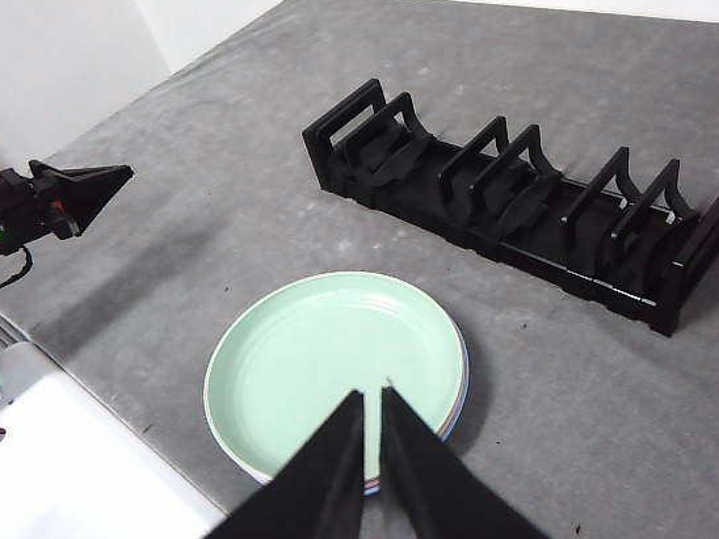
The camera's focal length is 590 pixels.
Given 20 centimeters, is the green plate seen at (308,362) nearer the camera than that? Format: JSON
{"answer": false}
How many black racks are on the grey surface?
One
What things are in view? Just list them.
Plates, a black rack, robot grippers, a grey surface
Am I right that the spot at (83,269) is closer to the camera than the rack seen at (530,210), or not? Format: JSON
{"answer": false}
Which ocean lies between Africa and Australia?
The Indian Ocean
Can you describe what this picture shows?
A robot's wrist camera looks down at a grey surface with round plates, the top one pale green, near a black slotted rack, while another dark gripper reaches in from the left.
